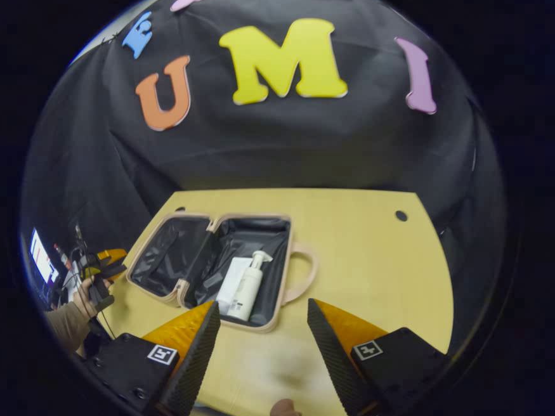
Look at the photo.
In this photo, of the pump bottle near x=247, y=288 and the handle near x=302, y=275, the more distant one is the handle.
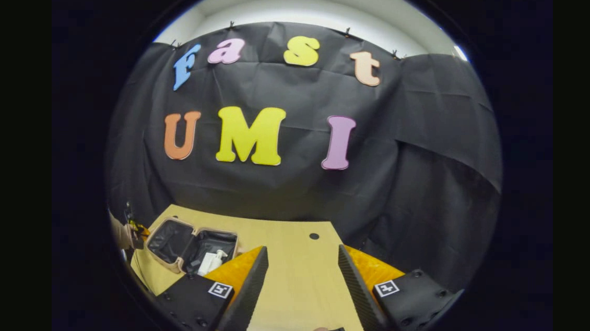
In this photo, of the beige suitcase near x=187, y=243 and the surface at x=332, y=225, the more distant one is the surface at x=332, y=225.
